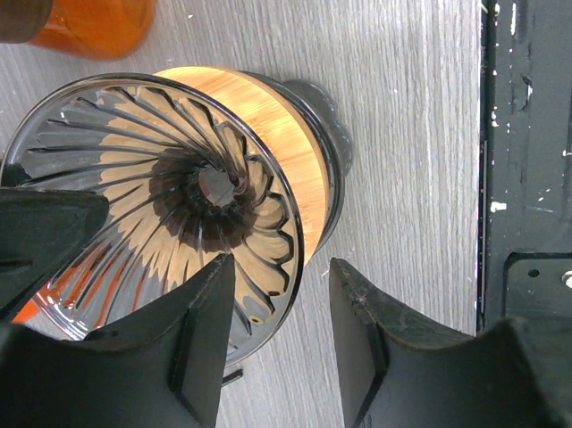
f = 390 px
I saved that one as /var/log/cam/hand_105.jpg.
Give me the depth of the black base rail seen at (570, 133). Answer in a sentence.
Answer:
Along the camera's viewing axis, the black base rail seen at (570, 133) is 21.7 centimeters out.
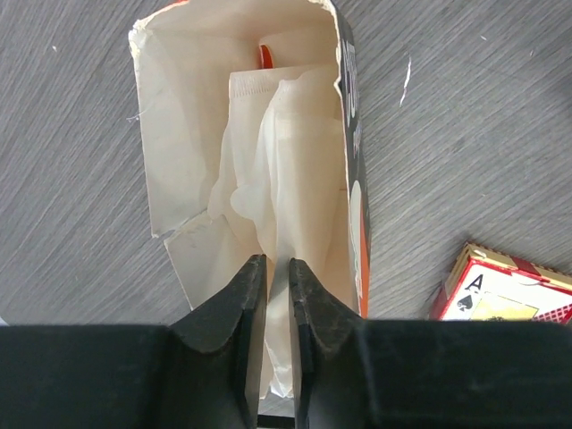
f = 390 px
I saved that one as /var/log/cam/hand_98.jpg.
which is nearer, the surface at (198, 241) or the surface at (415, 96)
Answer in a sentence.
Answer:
When the surface at (198, 241) and the surface at (415, 96) are compared by distance to the camera, the closer is the surface at (198, 241).
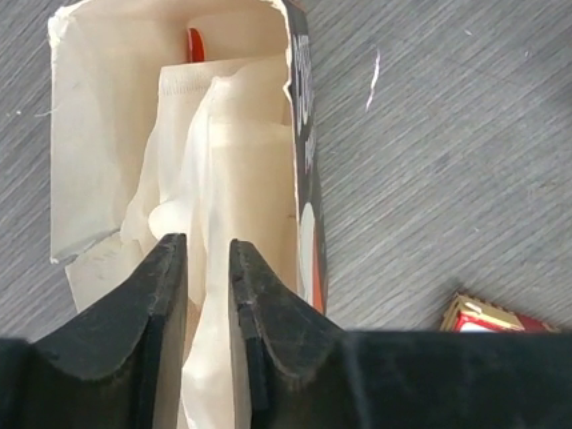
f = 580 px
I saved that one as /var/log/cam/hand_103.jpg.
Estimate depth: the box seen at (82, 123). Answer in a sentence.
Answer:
From the lens, the box seen at (82, 123) is about 14.2 centimeters away.
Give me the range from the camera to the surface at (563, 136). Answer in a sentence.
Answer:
The range from the camera to the surface at (563, 136) is 25.2 centimeters.
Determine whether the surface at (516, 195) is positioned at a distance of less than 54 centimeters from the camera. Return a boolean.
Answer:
True
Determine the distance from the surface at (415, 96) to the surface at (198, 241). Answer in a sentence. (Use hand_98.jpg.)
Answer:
The surface at (415, 96) and the surface at (198, 241) are 14.8 centimeters apart.
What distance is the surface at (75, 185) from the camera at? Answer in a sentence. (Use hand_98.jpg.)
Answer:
Measured from the camera, the surface at (75, 185) is 29.9 centimeters away.
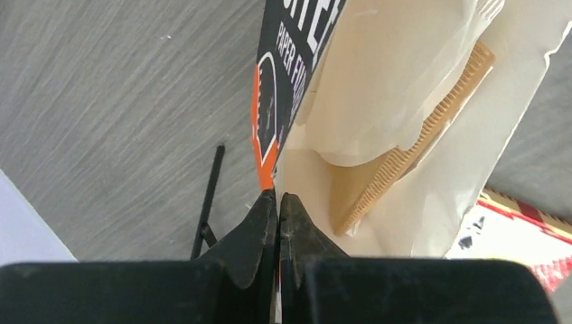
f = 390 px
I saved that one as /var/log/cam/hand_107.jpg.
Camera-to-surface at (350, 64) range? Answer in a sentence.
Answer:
By my estimate, the surface at (350, 64) is 12.0 centimeters from the camera.
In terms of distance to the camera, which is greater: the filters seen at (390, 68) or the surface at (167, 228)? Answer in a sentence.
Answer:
Between the surface at (167, 228) and the filters seen at (390, 68), the one that lies farther from the camera is the surface at (167, 228).
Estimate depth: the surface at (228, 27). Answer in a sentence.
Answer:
The surface at (228, 27) lies at roughly 26.2 centimeters from the camera.
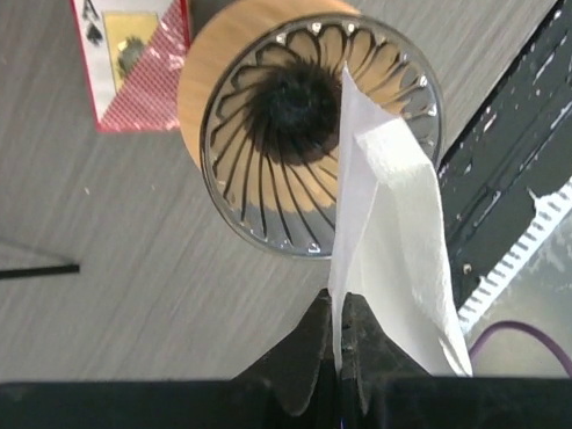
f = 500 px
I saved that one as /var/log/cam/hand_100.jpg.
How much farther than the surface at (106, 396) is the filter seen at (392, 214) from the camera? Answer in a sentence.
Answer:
With the surface at (106, 396) set to zero depth, the filter seen at (392, 214) sits at 10.2 centimeters.
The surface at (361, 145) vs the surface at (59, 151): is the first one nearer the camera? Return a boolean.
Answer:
True
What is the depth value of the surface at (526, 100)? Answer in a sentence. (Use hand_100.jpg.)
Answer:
The surface at (526, 100) has a depth from the camera of 37.3 centimeters.
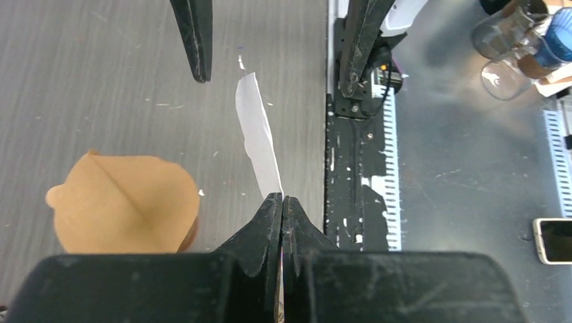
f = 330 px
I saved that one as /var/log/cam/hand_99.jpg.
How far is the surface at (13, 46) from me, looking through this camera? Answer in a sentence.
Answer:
In this image, the depth of the surface at (13, 46) is roughly 49.8 centimeters.
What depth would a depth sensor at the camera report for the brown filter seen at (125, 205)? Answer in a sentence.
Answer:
Relative to the camera, the brown filter seen at (125, 205) sits at a depth of 32.8 centimeters.
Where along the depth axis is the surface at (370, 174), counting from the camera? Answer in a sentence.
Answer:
From the viewpoint of this photo, the surface at (370, 174) is 56.1 centimeters away.
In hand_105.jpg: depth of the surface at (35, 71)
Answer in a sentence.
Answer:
Looking through the camera, the surface at (35, 71) is about 29.8 centimeters away.
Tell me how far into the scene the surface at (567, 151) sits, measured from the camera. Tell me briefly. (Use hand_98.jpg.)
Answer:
The surface at (567, 151) is at a depth of 20.8 centimeters.
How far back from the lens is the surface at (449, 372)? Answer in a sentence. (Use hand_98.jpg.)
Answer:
In camera coordinates, the surface at (449, 372) has a depth of 3.1 centimeters.
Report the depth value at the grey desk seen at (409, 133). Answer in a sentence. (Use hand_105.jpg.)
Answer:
The estimated depth of the grey desk seen at (409, 133) from the camera is 24.2 centimeters.
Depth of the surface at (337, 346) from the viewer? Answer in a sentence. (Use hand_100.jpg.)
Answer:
The camera is separated from the surface at (337, 346) by 9.5 centimeters.
